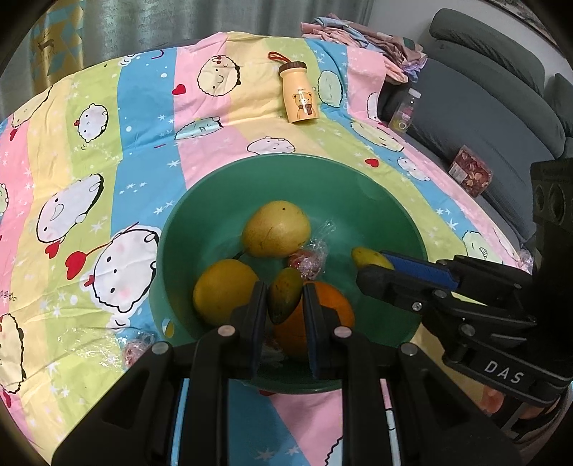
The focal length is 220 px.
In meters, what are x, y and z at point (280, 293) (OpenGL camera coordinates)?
(-0.004, -0.031, -0.112)

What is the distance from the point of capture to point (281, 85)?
1.354ft

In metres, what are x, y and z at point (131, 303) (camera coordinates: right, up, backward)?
(-0.154, -0.068, -0.170)

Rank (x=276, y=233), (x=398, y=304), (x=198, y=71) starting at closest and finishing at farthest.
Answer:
(x=398, y=304), (x=276, y=233), (x=198, y=71)

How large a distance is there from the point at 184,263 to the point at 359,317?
15.7 centimetres

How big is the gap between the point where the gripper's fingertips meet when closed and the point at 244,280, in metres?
0.043

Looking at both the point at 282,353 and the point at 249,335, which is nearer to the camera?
the point at 249,335

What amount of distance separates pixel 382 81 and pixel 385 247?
0.582 metres

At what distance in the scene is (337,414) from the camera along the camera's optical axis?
0.131 metres

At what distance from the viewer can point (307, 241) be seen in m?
0.209

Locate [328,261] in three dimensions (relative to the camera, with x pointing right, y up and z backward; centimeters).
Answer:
(4.3, -2.9, -22.9)

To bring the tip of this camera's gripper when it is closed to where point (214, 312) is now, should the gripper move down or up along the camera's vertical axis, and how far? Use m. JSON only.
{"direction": "down", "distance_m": 0.021}

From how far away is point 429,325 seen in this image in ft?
0.266

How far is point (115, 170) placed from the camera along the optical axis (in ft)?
0.944

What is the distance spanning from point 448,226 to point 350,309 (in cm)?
28.4

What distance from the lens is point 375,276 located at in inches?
4.33

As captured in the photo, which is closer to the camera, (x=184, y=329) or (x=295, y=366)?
(x=184, y=329)

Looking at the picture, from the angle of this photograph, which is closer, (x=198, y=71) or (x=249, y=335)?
(x=249, y=335)

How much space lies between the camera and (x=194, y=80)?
0.324 m

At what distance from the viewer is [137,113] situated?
0.306m

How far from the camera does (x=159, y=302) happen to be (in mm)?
112

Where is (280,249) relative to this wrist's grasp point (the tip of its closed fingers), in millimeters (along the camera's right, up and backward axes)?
(-6, 21, -65)

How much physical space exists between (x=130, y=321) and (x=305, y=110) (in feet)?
1.489

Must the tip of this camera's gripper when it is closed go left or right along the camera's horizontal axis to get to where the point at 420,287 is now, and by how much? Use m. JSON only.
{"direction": "right", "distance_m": 0.067}

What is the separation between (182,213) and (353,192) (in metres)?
0.165

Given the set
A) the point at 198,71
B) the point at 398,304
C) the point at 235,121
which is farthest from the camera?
the point at 235,121

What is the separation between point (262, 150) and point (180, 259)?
242 mm
